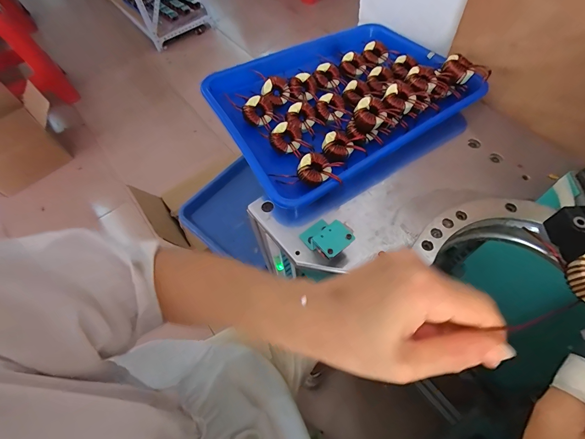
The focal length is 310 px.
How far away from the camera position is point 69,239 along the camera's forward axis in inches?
9.97

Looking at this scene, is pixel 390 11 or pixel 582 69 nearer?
pixel 582 69

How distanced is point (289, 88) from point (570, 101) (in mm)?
340

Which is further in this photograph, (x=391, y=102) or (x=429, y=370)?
(x=391, y=102)

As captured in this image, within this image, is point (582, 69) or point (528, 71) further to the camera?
point (528, 71)

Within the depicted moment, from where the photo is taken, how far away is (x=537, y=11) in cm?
33.5

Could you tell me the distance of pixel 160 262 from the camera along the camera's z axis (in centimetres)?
29.4

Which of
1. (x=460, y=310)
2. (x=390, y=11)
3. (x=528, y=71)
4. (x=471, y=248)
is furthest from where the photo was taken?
(x=390, y=11)

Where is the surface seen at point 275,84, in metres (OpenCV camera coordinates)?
(-0.024, -0.189, 0.432)

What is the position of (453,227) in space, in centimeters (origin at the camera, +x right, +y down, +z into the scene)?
(16.0, 0.8, 30.7)

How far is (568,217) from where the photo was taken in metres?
0.213

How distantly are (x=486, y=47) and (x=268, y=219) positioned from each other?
0.356 m

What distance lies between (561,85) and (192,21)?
2506 millimetres

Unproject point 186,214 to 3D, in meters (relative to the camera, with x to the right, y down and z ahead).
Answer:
(-0.247, -0.013, 0.726)

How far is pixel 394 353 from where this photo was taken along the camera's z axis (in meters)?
0.168

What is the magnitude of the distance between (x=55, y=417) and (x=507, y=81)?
22.25 inches

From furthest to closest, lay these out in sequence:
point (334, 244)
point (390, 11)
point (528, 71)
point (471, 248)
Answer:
point (390, 11) → point (471, 248) → point (528, 71) → point (334, 244)

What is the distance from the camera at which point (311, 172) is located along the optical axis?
35.4 cm

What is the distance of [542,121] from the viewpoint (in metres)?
0.397

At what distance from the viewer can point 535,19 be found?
1.118ft

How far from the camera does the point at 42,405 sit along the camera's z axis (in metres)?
0.174

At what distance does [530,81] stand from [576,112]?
0.208 feet

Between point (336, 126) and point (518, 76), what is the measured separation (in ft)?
0.781
